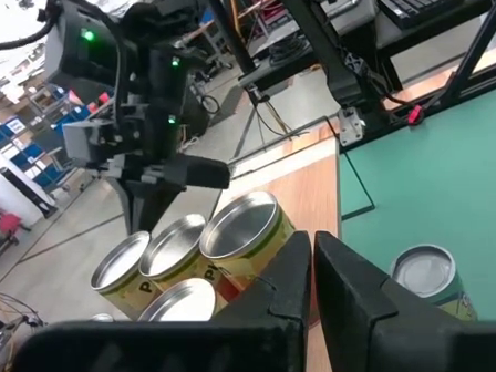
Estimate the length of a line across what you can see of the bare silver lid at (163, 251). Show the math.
Real size ≈ 6.3 cm
Endpoints: (139, 268), (205, 224)
Apparent size = √((205 - 139)² + (268 - 224)²) = 79 px
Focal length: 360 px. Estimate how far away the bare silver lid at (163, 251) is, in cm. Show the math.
Distance from the camera = focal length × real size / apparent size = 360 × 6.3 / 79 = 28.7 cm
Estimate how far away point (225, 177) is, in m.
0.351
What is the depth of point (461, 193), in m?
0.506
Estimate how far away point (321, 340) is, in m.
0.279
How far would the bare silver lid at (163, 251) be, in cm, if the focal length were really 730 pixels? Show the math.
Distance from the camera = focal length × real size / apparent size = 730 × 6.3 / 79 = 58.2 cm
